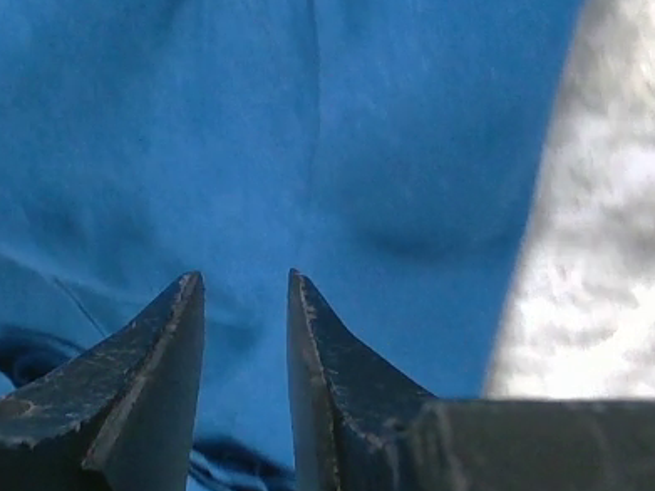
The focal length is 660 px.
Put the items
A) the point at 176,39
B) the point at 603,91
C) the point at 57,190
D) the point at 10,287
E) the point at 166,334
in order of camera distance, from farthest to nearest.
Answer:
the point at 10,287 > the point at 57,190 > the point at 176,39 > the point at 603,91 > the point at 166,334

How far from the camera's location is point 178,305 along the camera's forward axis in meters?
0.120

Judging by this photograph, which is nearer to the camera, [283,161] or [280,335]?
[283,161]

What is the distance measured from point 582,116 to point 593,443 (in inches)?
5.60

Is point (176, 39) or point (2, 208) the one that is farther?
point (2, 208)

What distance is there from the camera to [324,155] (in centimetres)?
17.5

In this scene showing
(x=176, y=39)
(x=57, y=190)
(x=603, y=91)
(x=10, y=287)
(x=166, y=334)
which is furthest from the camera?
(x=10, y=287)

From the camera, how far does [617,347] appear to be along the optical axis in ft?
0.599

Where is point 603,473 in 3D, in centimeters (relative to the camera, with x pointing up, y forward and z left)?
(-1.1, 3.3, -1.3)

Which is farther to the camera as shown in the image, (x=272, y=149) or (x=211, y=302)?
(x=211, y=302)

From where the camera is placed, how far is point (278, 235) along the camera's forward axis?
194mm

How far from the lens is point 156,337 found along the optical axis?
0.337ft

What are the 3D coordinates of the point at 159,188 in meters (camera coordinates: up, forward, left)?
(0.018, 0.201, 0.052)

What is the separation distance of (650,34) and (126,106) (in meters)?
0.138

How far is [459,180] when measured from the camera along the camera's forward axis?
163mm

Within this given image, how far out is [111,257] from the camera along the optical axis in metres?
0.212

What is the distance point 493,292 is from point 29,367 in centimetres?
18.9

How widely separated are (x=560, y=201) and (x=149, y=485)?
0.125 metres

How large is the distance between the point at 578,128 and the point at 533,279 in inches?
1.68

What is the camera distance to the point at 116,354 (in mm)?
95

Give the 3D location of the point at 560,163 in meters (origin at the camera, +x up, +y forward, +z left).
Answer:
(0.021, 0.169, -0.058)

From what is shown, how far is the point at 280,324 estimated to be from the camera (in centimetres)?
20.4
